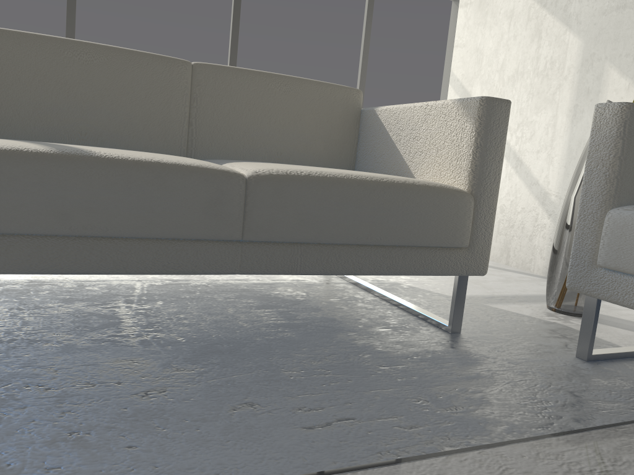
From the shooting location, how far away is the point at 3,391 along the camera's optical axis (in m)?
0.84

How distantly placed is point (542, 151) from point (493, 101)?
4.17ft

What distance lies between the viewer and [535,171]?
8.11ft

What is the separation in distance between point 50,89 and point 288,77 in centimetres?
67

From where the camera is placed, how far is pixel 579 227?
50.3 inches

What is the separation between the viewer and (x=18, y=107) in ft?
4.65

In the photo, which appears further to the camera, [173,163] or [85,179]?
[173,163]

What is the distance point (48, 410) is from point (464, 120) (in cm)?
108

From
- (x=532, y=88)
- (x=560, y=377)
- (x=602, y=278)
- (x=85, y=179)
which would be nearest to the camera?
(x=85, y=179)

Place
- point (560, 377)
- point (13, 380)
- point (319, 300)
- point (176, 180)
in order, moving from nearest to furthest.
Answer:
point (13, 380), point (176, 180), point (560, 377), point (319, 300)

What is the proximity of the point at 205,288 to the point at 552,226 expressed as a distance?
5.13 feet

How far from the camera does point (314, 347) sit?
46.6 inches

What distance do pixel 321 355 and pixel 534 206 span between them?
5.55ft

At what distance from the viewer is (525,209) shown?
8.26 ft

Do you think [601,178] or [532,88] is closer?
[601,178]

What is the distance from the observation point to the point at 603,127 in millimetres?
1229

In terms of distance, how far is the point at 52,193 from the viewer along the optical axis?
933 mm

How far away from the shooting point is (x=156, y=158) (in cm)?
103

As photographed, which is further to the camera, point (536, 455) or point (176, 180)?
point (176, 180)

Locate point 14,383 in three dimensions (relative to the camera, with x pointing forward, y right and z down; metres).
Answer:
(0.87, -0.48, 0.23)

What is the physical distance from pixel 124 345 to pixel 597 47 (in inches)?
83.3

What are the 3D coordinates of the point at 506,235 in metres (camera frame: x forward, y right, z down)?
(2.62, 0.90, -0.01)

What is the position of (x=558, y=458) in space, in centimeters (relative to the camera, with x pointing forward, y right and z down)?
(41, 18, 17)
